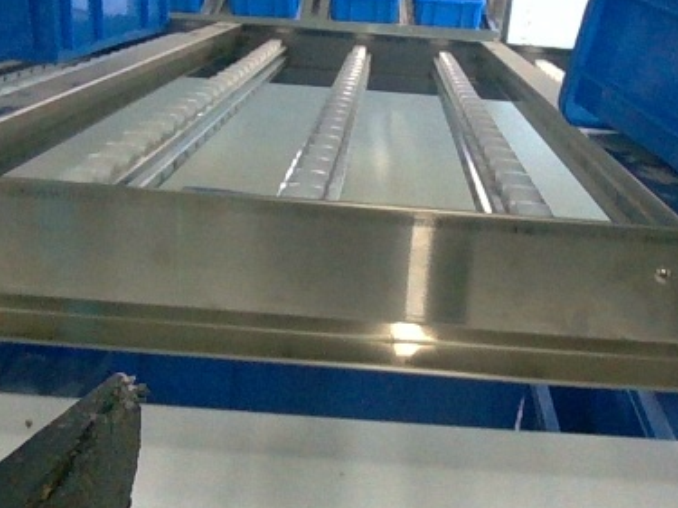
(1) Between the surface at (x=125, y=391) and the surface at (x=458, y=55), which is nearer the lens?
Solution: The surface at (x=125, y=391) is nearer the lens.
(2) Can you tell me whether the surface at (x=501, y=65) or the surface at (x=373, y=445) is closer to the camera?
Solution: Pretty sure it's the surface at (x=373, y=445).
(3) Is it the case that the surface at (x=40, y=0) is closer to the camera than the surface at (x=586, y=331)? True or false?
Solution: False.
